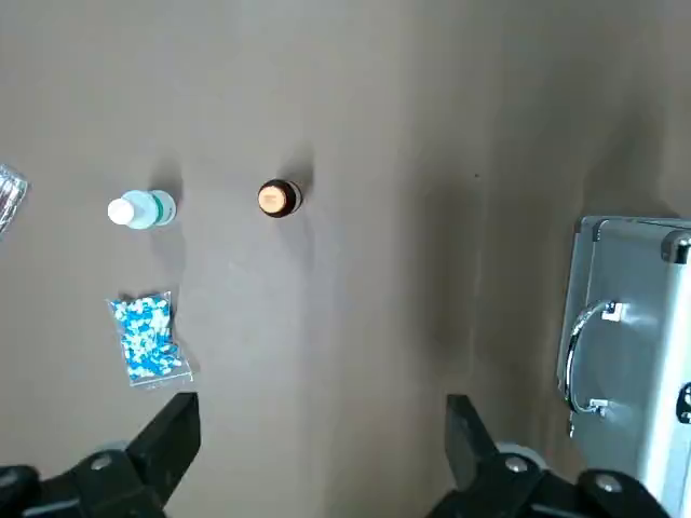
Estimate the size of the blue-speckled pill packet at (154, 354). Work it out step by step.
Physical span ≈ 13.3 cm
Edge pixels: (139, 297), (163, 385)
Apparent span = √((163 - 139)² + (385 - 297)²) = 91 px
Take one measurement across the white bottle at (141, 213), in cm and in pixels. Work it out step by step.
Physical span ≈ 4.5 cm
Edge pixels: (141, 191), (141, 229)
Apparent span = 229 - 191 = 38 px
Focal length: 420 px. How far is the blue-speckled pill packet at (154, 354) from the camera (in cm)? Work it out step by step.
Distance from the camera = focal length × physical span / apparent span = 420 × 13.3 / 91 = 61.4 cm
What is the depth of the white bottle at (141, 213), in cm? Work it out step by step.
Distance from the camera = focal length × physical span / apparent span = 420 × 4.5 / 38 = 49.7 cm
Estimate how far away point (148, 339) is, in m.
0.583
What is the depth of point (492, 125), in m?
0.535
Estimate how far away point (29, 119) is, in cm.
54.1
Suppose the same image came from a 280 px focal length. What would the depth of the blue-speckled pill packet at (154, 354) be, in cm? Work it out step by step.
Distance from the camera = focal length × physical span / apparent span = 280 × 13.3 / 91 = 40.9 cm
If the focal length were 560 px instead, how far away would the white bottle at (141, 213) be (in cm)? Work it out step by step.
Distance from the camera = focal length × physical span / apparent span = 560 × 4.5 / 38 = 66.3 cm
